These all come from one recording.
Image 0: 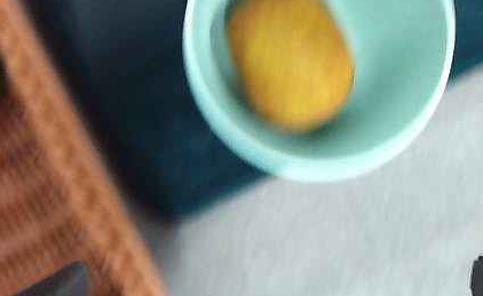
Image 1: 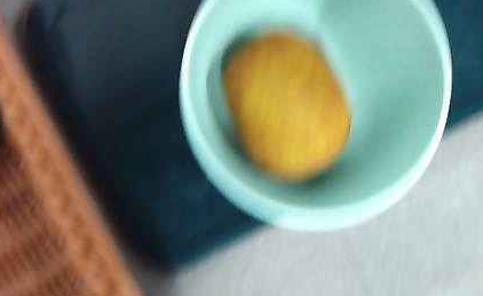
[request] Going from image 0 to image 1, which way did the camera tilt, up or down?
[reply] up
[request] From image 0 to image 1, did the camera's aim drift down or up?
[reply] up
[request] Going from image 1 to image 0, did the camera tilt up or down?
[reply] down
